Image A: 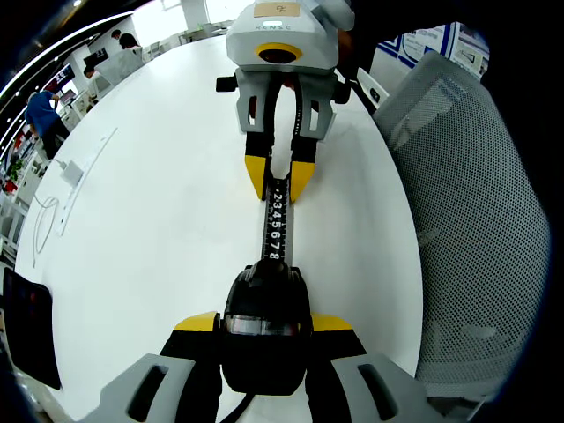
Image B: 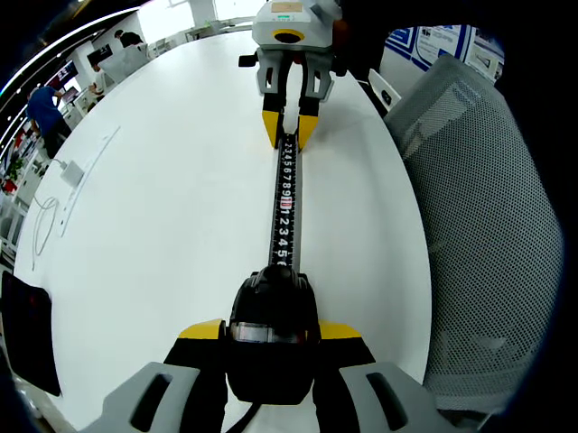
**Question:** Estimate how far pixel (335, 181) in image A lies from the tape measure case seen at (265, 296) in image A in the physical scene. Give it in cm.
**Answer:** ~16.6 cm

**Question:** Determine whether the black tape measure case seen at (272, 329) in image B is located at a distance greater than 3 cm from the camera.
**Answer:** Yes.

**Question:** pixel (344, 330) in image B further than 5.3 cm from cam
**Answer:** Yes.

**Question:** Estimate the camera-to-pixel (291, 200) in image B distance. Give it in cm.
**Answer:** Its depth is about 19.1 cm.

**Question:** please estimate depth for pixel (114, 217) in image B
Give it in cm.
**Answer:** 19.5 cm, roughly.

